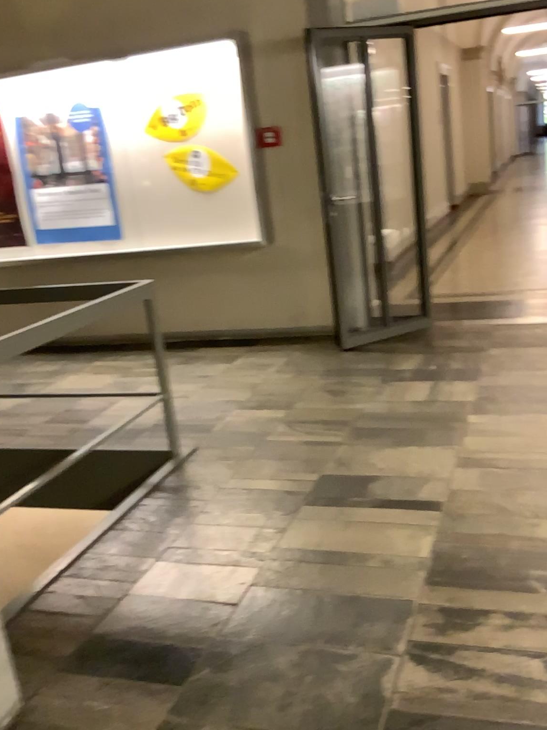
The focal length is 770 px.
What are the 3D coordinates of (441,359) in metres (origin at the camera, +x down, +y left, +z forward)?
(-0.04, -1.08, 4.90)

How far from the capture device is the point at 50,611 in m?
2.63

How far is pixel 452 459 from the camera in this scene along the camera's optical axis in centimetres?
343

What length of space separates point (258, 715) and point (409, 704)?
1.30ft

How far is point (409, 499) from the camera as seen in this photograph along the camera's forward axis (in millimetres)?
3113

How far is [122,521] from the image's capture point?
3211 millimetres

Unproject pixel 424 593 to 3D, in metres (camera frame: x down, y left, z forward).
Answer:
(0.73, -0.49, 2.47)

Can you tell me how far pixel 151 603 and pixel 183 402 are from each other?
7.18 ft

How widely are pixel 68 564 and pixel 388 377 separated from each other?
2404 millimetres

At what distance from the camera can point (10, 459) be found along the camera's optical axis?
432cm

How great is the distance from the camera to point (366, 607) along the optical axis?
96.1 inches

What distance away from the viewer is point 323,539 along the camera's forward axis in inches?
114

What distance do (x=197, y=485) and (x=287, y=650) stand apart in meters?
1.32

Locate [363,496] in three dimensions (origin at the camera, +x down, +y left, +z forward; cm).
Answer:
(55, -37, 320)

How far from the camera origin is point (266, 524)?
10.0ft

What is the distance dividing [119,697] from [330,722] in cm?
61

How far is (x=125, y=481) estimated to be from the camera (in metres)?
4.01
